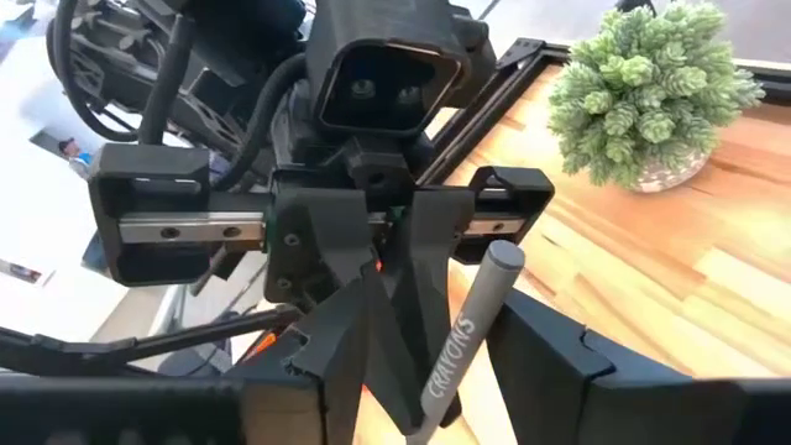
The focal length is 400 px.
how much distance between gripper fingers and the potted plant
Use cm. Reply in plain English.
I'd put it at 27.5 cm.
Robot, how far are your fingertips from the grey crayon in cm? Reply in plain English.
About 1.8 cm from the grey crayon.
